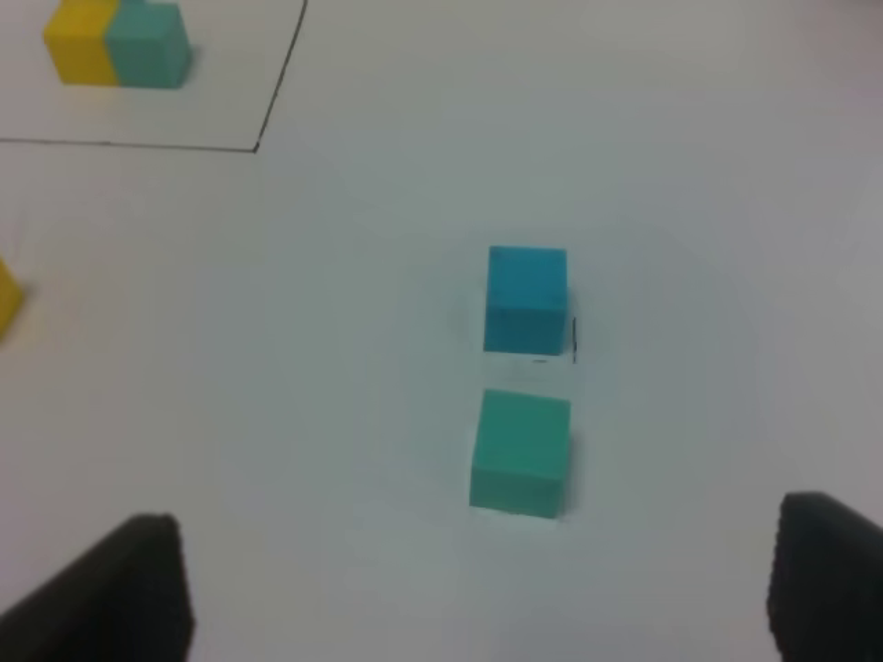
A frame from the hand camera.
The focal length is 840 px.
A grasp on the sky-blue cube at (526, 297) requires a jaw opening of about 1.6 in.
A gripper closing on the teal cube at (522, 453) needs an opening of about 1.6 in.
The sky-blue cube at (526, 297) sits 16.5 in from the camera.
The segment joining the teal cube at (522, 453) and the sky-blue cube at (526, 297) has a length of 3.5 in.
